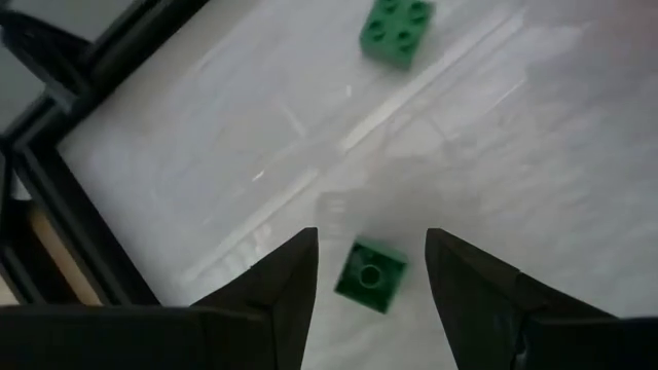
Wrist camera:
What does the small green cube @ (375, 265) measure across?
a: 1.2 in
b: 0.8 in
a
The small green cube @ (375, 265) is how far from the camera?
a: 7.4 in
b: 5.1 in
a
